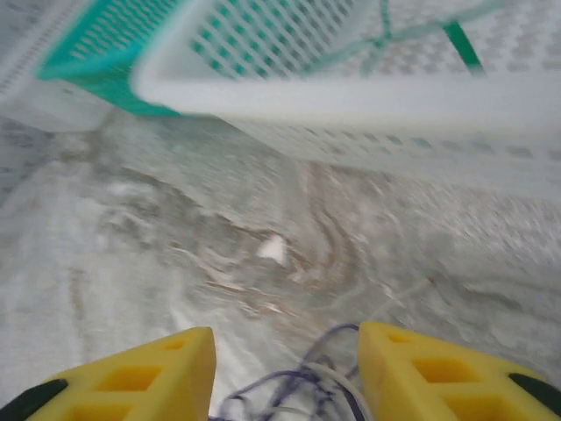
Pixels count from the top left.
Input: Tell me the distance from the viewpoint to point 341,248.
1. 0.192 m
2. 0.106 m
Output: 1.
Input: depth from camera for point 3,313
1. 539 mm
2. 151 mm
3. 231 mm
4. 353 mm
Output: 4.
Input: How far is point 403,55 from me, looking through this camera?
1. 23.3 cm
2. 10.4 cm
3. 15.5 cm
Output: 1.
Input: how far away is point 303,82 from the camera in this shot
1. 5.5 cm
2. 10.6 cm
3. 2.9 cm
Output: 2.
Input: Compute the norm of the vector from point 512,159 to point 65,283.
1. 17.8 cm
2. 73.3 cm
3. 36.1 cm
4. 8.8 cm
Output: 3.
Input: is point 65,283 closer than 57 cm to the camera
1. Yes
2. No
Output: 1.
